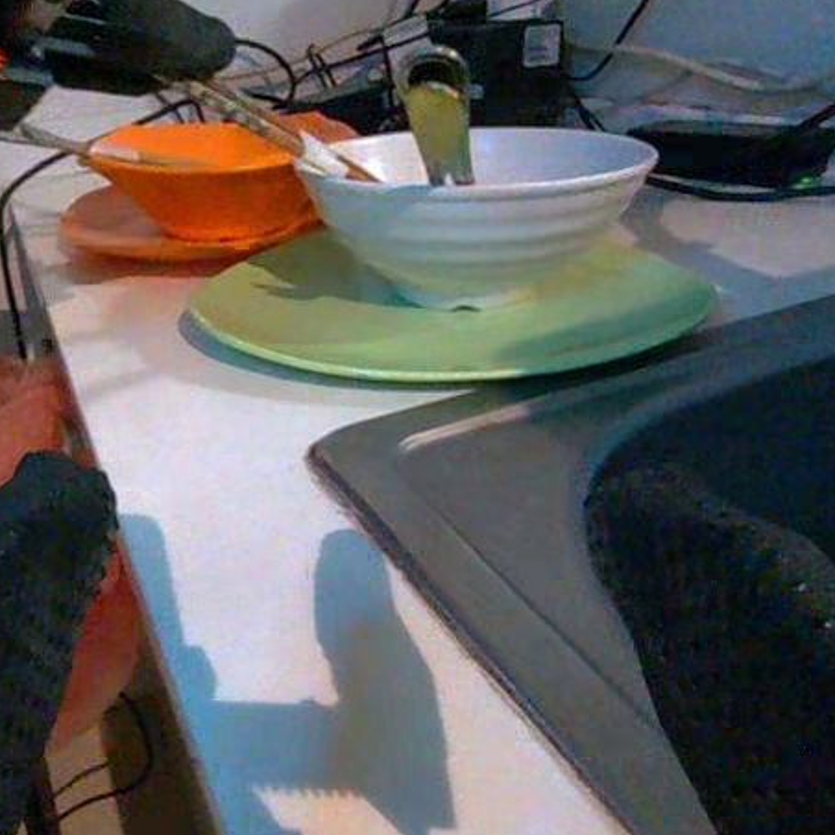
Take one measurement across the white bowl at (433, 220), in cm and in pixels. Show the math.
Real size ≈ 12.2 cm
Edge pixels: (329, 226), (626, 210)
Size in pixels = √((626 − 329)² + (226 − 210)²) = 297 px
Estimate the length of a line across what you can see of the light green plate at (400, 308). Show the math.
Real size ≈ 21.8 cm
Edge pixels: (193, 302), (702, 318)
Size in pixels = √((702 − 193)² + (318 − 302)²) = 509 px
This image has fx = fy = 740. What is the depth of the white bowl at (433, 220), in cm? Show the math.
Depth = focal length × real size ÷ size in pixels = 740 × 12.2 ÷ 297 = 30.4 cm
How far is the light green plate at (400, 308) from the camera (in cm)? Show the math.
Depth = focal length × real size ÷ size in pixels = 740 × 21.8 ÷ 509 = 31.7 cm
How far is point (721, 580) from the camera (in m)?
0.076
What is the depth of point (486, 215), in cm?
28.0
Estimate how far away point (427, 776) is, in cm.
14.3
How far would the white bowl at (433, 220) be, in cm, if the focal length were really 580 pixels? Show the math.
Depth = focal length × real size ÷ size in pixels = 580 × 12.2 ÷ 297 = 23.8 cm
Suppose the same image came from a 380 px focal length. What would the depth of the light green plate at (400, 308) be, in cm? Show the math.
Depth = focal length × real size ÷ size in pixels = 380 × 21.8 ÷ 509 = 16.3 cm
